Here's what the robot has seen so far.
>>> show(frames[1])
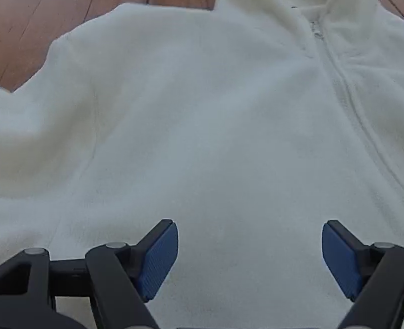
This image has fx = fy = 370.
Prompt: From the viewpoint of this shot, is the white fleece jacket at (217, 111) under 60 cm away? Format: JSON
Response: {"answer": true}

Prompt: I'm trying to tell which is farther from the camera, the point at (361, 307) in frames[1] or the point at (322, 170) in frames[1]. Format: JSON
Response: {"answer": "point at (322, 170) in frames[1]"}

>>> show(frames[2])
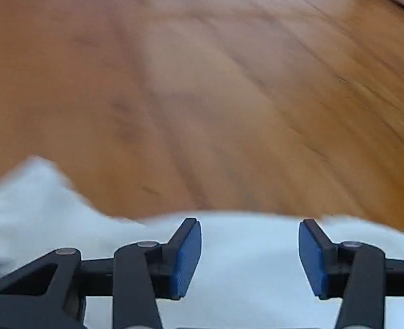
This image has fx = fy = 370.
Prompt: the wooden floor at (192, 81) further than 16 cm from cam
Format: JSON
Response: {"answer": true}

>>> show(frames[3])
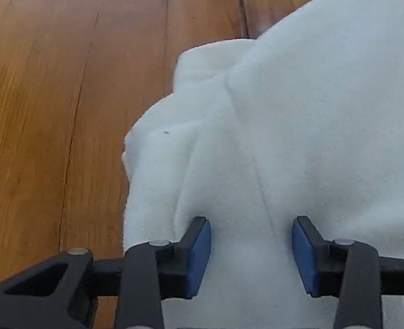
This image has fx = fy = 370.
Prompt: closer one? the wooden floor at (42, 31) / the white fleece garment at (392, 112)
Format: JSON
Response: {"answer": "white fleece garment"}

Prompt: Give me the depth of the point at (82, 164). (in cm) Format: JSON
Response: {"answer_cm": 24.5}

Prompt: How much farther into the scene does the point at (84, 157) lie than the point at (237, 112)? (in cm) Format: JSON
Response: {"answer_cm": 7.6}

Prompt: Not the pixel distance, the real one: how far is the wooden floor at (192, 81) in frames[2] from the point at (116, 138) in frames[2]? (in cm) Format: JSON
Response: {"answer_cm": 11.8}

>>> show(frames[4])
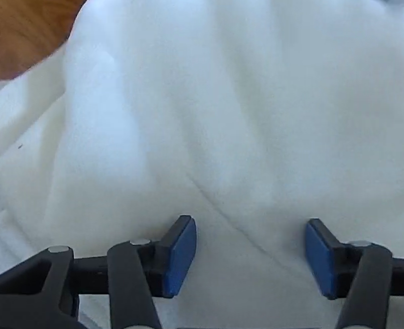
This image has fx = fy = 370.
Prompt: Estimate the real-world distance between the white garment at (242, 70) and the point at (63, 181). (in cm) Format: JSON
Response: {"answer_cm": 8.8}

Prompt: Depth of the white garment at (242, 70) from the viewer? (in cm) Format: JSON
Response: {"answer_cm": 15.9}

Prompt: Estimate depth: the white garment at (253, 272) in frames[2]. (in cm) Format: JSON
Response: {"answer_cm": 23.0}

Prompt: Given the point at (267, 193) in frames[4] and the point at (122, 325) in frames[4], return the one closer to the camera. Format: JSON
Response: {"answer": "point at (122, 325) in frames[4]"}

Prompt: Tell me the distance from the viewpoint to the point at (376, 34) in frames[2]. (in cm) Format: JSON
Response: {"answer_cm": 60.2}

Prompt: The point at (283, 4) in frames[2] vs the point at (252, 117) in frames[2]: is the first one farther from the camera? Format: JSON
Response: {"answer": true}

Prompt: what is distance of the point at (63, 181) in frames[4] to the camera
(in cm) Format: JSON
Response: {"answer_cm": 14.2}

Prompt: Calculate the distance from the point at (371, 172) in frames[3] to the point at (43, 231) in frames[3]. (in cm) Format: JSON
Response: {"answer_cm": 19.4}

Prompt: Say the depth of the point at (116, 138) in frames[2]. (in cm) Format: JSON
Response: {"answer_cm": 31.9}

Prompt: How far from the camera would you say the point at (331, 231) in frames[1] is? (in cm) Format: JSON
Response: {"answer_cm": 12.3}

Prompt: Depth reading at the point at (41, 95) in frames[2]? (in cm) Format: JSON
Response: {"answer_cm": 34.4}

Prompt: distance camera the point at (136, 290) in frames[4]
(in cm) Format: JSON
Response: {"answer_cm": 8.0}

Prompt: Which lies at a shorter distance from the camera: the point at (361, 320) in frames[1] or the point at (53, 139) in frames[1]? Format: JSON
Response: {"answer": "point at (361, 320) in frames[1]"}

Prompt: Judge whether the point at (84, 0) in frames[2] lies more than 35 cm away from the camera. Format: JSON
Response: {"answer": true}

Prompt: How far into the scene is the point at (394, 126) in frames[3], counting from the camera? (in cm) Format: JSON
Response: {"answer_cm": 16.0}

